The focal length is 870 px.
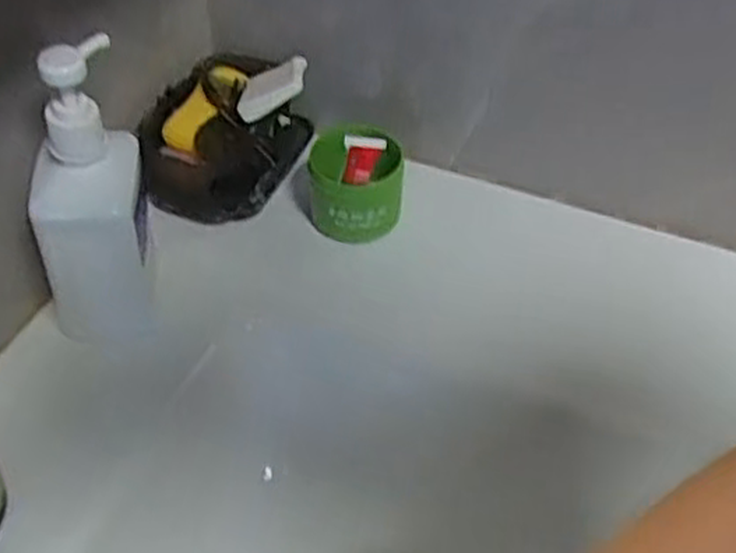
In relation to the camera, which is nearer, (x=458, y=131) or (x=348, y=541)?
(x=348, y=541)

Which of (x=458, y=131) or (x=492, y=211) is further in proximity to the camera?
(x=458, y=131)

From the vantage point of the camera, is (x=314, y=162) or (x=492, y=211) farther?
(x=492, y=211)

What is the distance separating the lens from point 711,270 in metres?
0.691

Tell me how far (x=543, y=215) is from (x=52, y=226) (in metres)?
0.382

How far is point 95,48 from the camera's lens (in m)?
0.487

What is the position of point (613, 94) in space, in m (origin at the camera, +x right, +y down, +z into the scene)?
(0.218, -0.162, 0.774)

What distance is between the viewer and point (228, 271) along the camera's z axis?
0.630 m

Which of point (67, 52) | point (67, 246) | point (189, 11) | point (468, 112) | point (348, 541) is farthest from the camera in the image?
point (468, 112)

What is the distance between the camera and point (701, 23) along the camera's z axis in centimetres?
81.1

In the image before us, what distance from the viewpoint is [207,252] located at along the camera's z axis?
0.637m

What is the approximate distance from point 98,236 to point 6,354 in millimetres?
129

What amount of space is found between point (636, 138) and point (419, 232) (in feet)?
0.920

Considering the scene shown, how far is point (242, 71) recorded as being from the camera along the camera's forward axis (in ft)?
2.304

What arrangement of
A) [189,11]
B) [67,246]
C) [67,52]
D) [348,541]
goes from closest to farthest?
[67,52], [67,246], [348,541], [189,11]

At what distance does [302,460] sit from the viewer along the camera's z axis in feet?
1.971

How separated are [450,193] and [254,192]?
15.7 cm

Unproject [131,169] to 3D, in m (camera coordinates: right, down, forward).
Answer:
(-0.146, -0.066, 0.535)

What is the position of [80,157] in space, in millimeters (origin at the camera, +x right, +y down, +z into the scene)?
(-169, -70, 510)

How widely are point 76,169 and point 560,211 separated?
38.1 centimetres

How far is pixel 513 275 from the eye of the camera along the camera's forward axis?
2.377 ft

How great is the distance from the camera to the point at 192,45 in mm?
704

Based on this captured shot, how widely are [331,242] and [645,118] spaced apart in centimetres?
34.8
